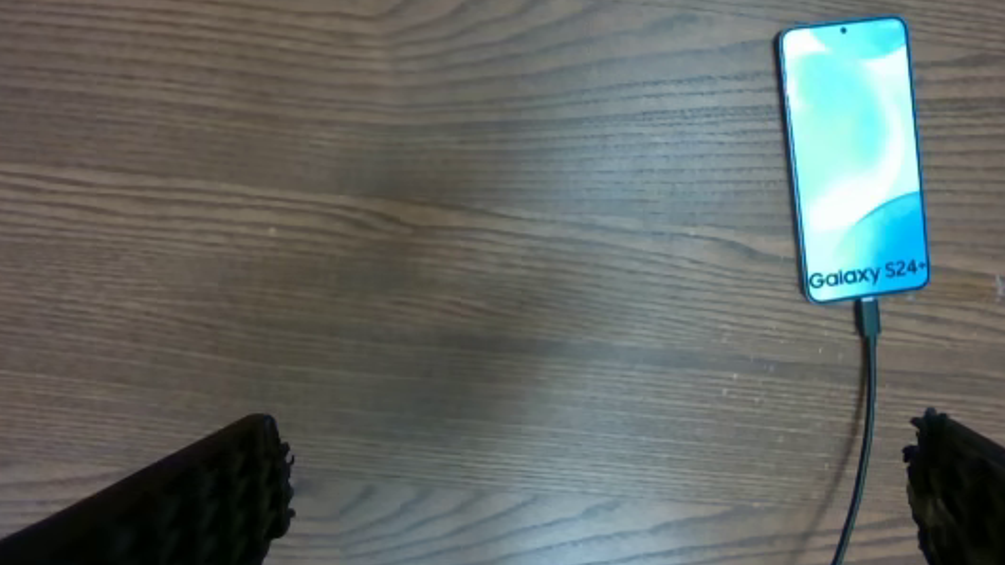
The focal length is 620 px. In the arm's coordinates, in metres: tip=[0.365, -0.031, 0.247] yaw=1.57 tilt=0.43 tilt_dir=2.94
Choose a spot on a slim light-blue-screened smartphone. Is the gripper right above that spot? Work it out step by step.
Slim light-blue-screened smartphone: pixel (844, 59)
Where the gripper would land: (539, 276)
Gap right in the picture ≈ 0.169 m
Gap up in the picture ≈ 0.124 m
Picture right, in the arm's axes = (cos(yaw), sin(yaw)) = (cos(1.57), sin(1.57)) = (0.001, 1.000)
Picture up, in the arm's axes = (-sin(yaw), cos(yaw)) = (-1.000, 0.001)
Move = gap right * picture right + gap up * picture up = 0.169 * (0.001, 1.000) + 0.124 * (-1.000, 0.001) = (-0.124, 0.169) m
Target = tip + move = (0.365, -0.031) + (-0.124, 0.169) = (0.241, 0.138) m
Distance to move = sqrt((-0.124)^2 + 0.169^2) = 0.210 m
Lined up (within 0.02 m)? 0.210 >= 0.02, so no
